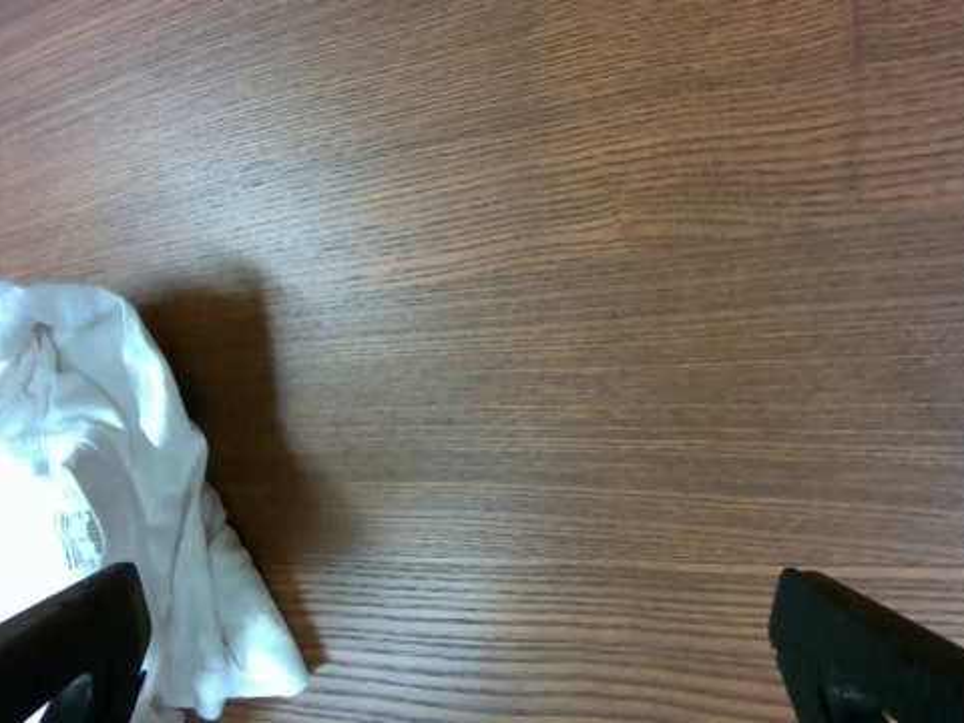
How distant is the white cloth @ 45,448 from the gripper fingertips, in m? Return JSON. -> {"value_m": 0.230}
